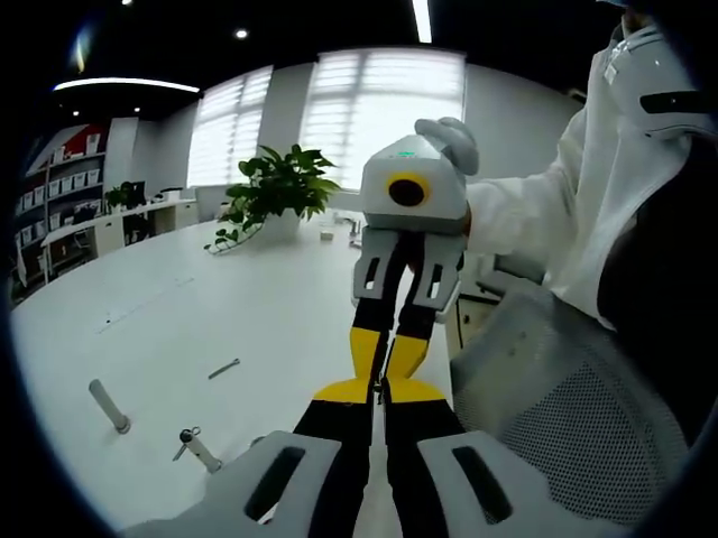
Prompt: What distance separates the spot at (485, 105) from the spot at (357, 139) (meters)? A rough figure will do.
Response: approx. 1.43 m

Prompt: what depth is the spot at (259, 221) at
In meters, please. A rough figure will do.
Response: approx. 0.68 m

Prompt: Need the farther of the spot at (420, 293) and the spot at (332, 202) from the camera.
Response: the spot at (332, 202)

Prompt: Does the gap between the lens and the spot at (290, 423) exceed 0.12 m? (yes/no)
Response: yes

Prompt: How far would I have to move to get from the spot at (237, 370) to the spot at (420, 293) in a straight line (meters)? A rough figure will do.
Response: approx. 0.25 m

